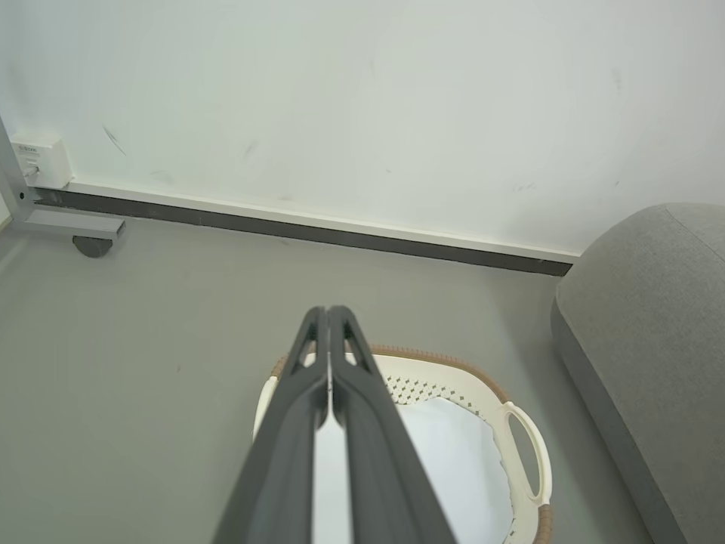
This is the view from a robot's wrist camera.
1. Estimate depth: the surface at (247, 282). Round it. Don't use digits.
seventy-one centimetres
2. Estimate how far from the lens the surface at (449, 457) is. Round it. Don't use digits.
forty-seven centimetres
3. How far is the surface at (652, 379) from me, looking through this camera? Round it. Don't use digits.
fifty-one centimetres
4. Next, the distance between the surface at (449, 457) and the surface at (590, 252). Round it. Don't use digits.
forty-three centimetres
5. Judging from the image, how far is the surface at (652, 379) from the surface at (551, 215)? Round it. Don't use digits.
forty-five centimetres
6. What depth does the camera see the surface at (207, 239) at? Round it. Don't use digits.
seventy-eight centimetres
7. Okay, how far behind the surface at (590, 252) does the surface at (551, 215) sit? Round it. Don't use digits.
twenty-one centimetres
